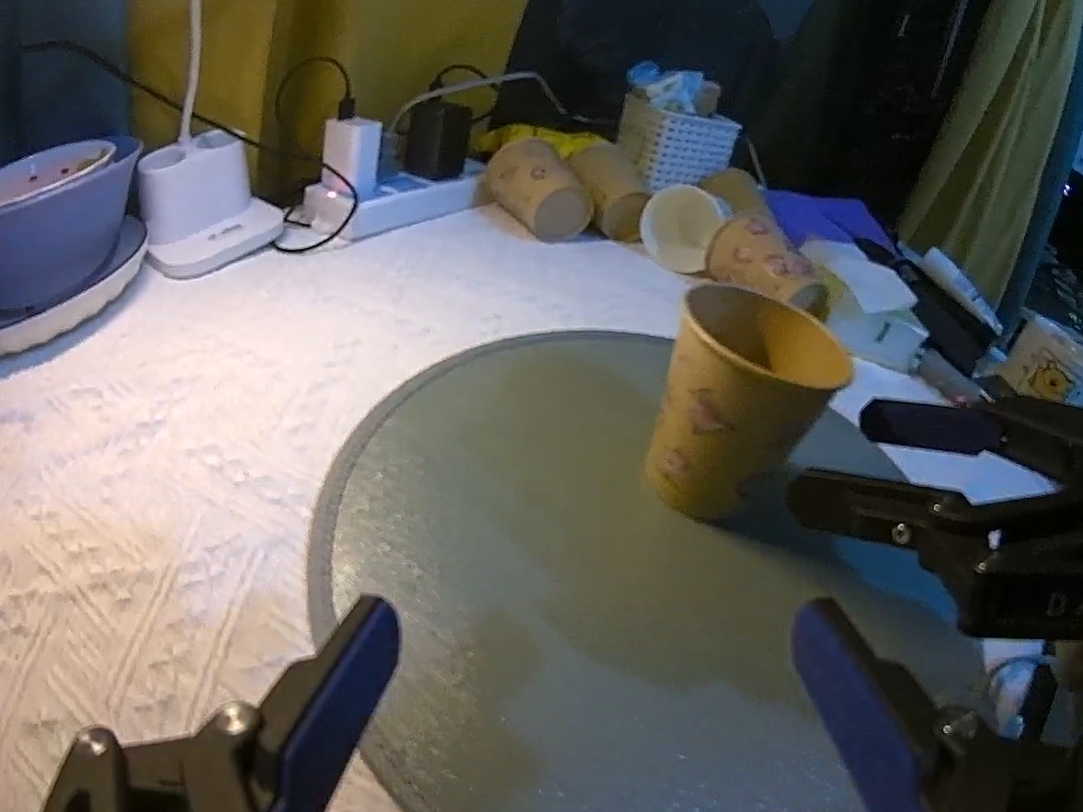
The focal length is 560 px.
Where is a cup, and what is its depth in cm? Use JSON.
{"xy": [757, 370], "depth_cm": 18.3}
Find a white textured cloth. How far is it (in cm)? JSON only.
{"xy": [169, 449], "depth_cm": 19.8}
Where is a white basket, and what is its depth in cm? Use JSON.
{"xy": [675, 147], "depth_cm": 49.4}
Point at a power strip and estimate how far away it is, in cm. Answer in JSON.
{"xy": [404, 200], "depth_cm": 39.5}
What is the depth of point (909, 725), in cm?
7.0
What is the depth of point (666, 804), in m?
0.152
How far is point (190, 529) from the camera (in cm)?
17.6
